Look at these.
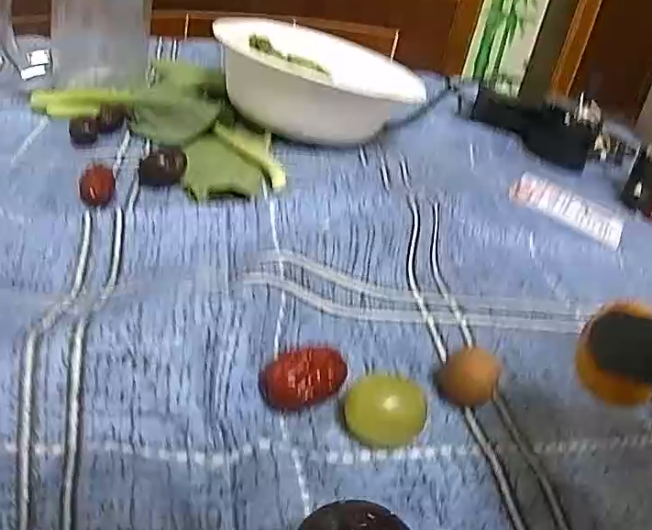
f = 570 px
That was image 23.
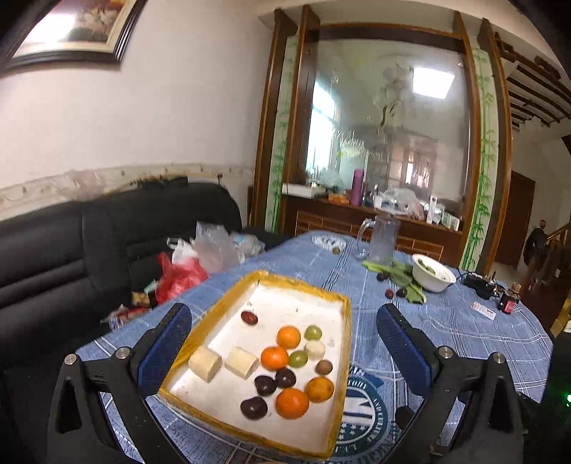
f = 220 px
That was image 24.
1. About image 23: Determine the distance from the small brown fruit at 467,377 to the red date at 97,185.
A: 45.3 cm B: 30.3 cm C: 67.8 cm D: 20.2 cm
D
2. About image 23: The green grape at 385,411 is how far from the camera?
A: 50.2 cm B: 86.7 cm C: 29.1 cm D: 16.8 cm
D
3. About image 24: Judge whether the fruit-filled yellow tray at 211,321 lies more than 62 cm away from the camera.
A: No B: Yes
A
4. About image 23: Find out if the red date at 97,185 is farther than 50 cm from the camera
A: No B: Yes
A
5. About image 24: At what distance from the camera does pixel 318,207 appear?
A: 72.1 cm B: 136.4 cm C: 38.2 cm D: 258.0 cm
B
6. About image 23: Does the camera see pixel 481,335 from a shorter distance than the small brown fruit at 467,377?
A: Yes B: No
B
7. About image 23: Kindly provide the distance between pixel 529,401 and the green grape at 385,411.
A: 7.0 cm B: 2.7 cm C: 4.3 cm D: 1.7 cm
A
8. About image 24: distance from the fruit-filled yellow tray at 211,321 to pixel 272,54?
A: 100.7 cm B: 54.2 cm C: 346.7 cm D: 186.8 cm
D
